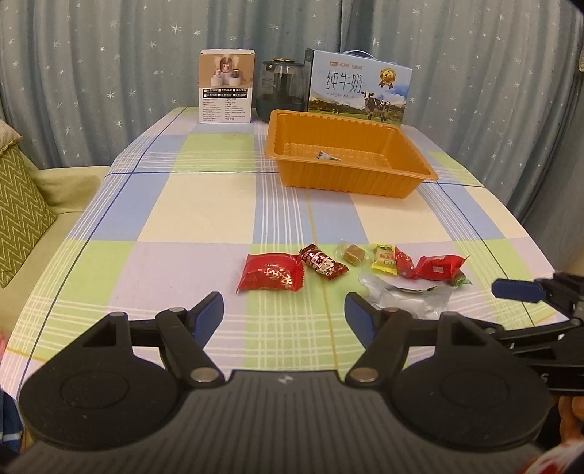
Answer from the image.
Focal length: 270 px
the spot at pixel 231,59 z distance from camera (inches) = 21
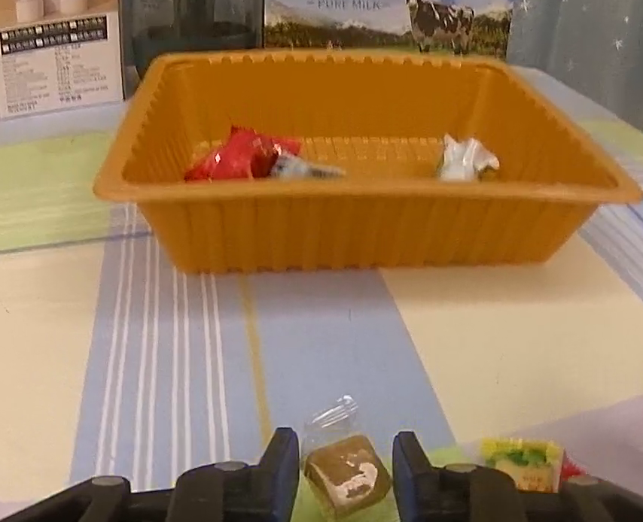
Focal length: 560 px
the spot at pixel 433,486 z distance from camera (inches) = 4
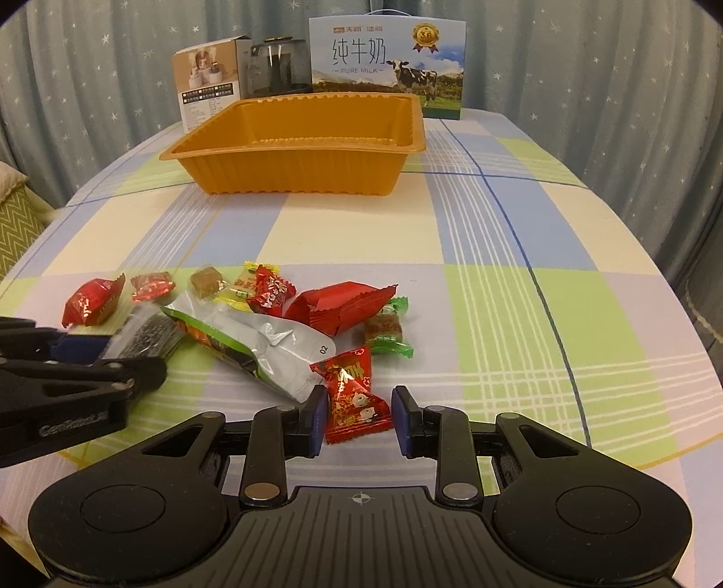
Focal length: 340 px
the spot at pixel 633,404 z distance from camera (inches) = 6
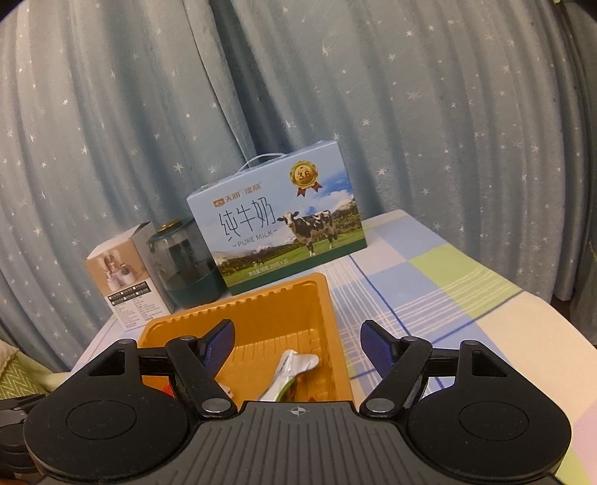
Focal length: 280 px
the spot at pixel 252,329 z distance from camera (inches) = 14
